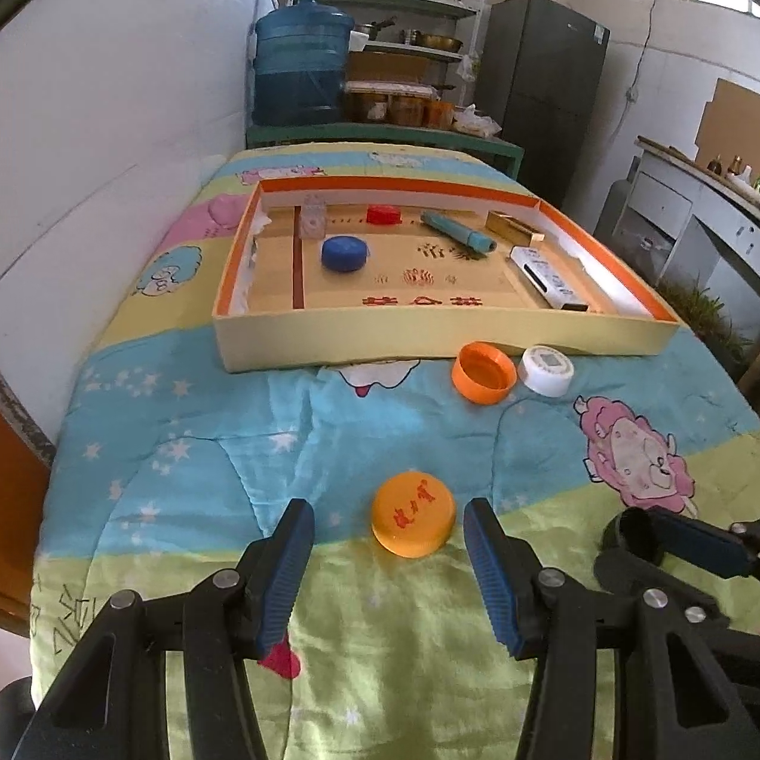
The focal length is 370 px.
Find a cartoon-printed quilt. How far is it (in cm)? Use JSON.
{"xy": [300, 425], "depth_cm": 15.0}
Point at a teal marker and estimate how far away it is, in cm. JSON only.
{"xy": [459, 232], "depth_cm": 26.5}
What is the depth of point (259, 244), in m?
0.23
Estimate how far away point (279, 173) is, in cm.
40.8
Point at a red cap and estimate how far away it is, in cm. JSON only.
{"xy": [384, 214], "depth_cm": 28.4}
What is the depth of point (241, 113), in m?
0.61
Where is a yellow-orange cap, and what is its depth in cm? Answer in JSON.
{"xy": [414, 513], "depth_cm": 12.2}
